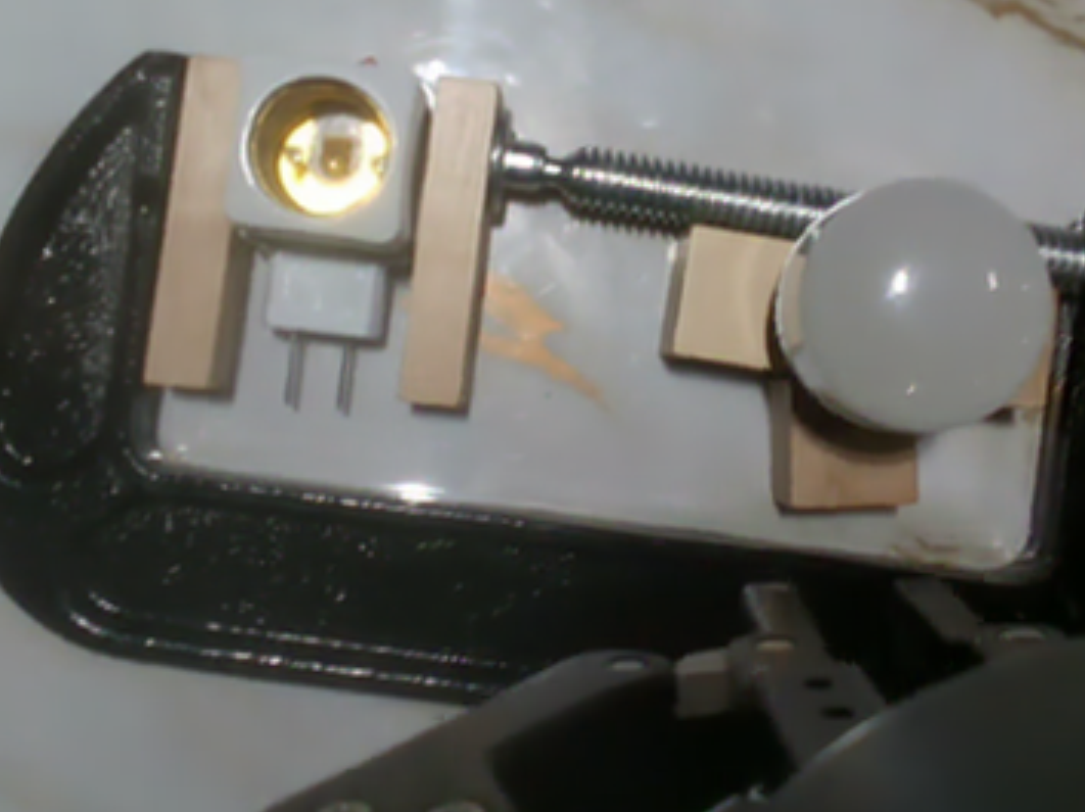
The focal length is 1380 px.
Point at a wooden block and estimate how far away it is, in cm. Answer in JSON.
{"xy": [452, 212], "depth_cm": 32.0}
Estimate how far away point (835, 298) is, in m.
0.266
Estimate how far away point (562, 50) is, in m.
0.347
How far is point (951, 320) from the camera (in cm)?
26.1
